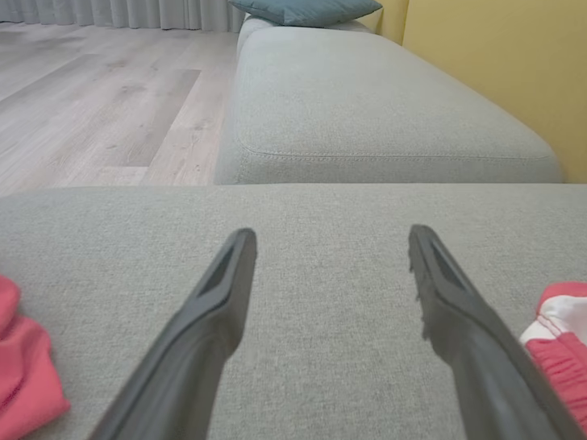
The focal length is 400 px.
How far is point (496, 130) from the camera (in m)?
0.654
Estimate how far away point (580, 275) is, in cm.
28.7
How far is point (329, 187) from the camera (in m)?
0.413
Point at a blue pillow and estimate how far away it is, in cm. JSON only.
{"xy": [310, 3], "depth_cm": 151.7}
